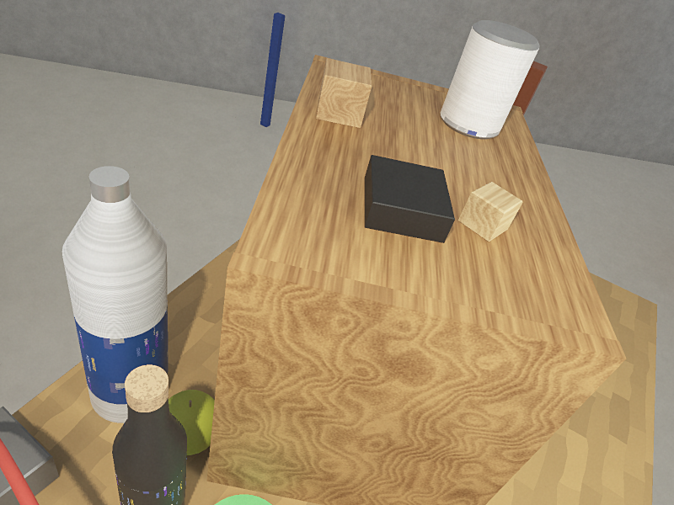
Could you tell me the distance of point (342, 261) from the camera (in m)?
0.371

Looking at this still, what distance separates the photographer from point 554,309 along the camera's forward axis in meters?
0.381

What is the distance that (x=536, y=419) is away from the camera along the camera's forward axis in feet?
1.359

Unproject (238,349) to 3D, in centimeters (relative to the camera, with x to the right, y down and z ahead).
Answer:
(-7.8, 7.7, 39.6)

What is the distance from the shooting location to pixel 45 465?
0.490 meters

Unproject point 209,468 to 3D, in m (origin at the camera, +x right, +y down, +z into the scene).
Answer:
(-0.135, 0.228, 0.530)

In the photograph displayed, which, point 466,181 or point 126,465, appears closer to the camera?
point 126,465

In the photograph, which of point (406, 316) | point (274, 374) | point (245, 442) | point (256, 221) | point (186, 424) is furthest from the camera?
point (186, 424)

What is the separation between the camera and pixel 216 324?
0.711 meters

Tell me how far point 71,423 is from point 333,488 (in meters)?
0.302

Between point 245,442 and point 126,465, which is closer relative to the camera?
point 126,465

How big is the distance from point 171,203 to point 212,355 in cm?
172.7

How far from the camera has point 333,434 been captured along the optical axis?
46.2 centimetres

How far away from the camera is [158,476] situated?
41.1 cm

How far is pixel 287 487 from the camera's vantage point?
1.770ft

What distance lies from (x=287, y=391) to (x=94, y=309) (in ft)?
0.623

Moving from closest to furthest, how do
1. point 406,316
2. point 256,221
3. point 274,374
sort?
point 406,316 → point 256,221 → point 274,374

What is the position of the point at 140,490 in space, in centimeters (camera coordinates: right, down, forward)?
(-16.4, 19.9, 42.0)

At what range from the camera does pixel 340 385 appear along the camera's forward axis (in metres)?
0.412

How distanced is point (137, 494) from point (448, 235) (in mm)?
343

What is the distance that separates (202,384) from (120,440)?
231 mm

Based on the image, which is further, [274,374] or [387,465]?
[387,465]

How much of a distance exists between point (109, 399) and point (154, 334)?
10.7cm
